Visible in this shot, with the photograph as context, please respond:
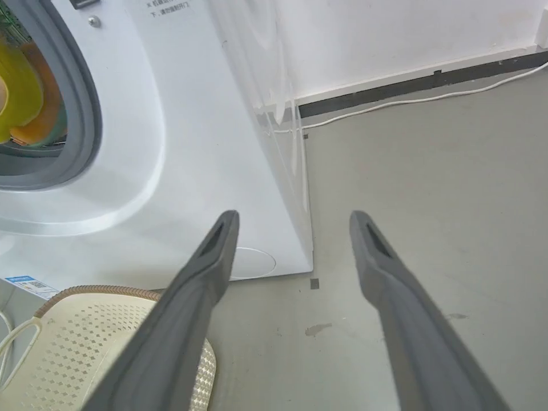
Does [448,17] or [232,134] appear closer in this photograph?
[232,134]

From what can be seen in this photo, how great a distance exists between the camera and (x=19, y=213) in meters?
0.418

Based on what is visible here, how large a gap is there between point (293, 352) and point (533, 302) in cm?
38.0

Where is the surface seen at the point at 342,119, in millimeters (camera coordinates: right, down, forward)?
(201, -257, 818)

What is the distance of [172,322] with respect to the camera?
0.220ft

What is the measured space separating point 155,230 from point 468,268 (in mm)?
509

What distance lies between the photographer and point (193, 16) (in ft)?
0.656

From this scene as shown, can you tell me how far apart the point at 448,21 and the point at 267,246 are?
703mm

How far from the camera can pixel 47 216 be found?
42.0 centimetres

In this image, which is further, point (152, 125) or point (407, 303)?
point (152, 125)

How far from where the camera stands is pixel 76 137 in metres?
0.306

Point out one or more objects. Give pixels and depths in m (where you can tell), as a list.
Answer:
- washing machine (180, 115): 0.262 m
- white power cord (438, 97)

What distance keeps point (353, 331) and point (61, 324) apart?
0.495 metres

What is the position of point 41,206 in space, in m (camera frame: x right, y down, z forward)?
(-0.333, 0.001, 0.404)

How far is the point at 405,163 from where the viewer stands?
64.0cm

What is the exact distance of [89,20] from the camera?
21.9cm

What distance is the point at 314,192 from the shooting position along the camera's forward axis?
0.670 meters

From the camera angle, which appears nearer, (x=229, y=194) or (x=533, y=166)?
(x=229, y=194)
